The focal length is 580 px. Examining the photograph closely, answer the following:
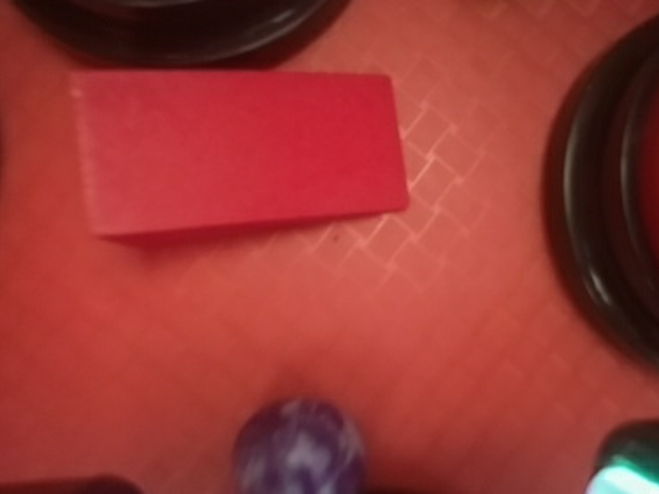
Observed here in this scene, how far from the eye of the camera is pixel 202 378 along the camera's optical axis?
12.6 centimetres

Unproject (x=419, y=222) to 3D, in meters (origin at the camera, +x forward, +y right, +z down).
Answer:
(0.129, 0.020, -0.006)

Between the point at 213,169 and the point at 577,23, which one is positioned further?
the point at 577,23

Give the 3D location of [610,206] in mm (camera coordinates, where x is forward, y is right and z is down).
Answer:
(111, 55, -8)

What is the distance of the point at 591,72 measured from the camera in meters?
0.125

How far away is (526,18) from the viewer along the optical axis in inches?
5.25

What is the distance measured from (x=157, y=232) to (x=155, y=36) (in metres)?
0.040

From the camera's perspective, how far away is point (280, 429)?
106 millimetres

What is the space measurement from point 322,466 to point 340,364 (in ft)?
0.091

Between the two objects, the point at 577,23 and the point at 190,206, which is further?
the point at 577,23

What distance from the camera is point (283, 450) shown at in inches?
4.08

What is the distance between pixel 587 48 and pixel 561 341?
69 mm

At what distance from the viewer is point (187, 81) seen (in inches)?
4.46

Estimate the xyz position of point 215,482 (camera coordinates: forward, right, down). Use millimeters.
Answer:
(124, -25, 51)

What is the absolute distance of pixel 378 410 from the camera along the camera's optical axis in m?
0.125

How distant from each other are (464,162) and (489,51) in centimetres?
2.6

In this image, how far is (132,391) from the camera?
12.6 centimetres

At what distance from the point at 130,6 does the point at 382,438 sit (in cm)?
9.9

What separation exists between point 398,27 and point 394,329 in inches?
2.66

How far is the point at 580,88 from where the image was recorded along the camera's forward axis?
0.126 m

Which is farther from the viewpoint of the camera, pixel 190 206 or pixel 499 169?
pixel 499 169
